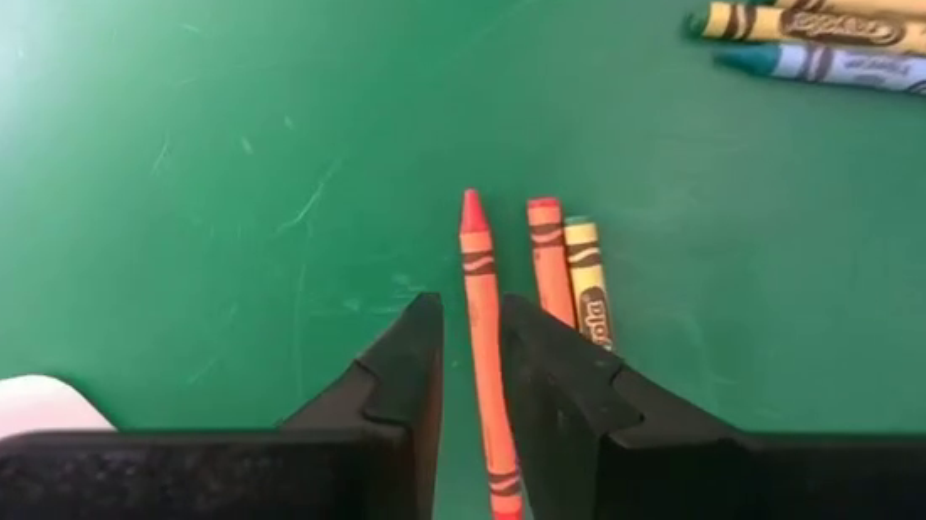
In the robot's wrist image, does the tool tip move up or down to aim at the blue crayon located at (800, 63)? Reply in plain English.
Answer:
To point straight at the blue crayon located at (800, 63), the robot's hand shifts in its camera picture up.
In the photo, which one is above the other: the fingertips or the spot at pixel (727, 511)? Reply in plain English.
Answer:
The fingertips appear above the spot at pixel (727, 511) in the photo.
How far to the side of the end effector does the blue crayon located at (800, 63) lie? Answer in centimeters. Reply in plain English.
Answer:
Compared with the fingertips, the blue crayon located at (800, 63) sits off to the side by 9 cm to the right.
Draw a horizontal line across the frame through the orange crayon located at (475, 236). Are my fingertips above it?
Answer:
No.
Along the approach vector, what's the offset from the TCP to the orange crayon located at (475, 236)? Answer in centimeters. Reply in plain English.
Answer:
Along the gripper's pointing direction, the orange crayon located at (475, 236) lies ahead of the fingertips by 4 cm.
